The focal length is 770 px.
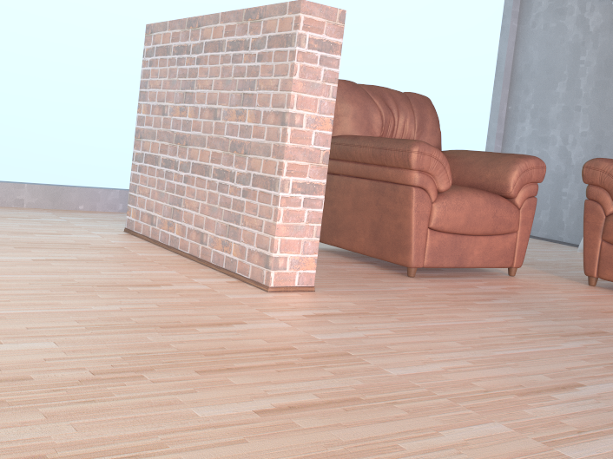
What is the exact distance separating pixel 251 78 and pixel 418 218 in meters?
1.02

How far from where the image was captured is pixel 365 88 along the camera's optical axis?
4.15 m

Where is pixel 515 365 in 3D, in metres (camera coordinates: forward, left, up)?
(2.17, -0.58, -0.38)

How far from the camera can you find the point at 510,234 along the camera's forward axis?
12.6 feet

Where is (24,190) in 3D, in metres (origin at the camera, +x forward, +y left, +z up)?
(4.44, 1.62, 0.23)

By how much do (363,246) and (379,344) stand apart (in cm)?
153

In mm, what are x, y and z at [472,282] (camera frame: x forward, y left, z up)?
(3591, -774, -245)

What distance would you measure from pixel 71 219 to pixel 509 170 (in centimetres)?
233

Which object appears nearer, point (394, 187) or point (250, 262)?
point (250, 262)

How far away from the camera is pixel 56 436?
52.8 inches

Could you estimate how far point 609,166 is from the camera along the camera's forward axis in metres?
3.82

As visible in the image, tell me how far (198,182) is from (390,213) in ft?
2.94

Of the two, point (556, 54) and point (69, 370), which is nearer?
point (69, 370)

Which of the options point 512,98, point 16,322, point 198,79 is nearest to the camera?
point 16,322

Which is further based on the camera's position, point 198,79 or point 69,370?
point 198,79

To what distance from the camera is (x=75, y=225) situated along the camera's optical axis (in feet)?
13.1

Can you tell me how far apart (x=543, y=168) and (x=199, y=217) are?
179 cm

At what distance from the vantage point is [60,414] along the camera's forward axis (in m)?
1.44

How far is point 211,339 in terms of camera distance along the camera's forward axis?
2.08m

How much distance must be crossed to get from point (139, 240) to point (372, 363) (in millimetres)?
1951

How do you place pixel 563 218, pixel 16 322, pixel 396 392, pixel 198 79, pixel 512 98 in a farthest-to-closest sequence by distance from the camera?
pixel 512 98 → pixel 563 218 → pixel 198 79 → pixel 16 322 → pixel 396 392

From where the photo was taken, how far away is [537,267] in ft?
14.5

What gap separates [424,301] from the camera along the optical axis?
117 inches
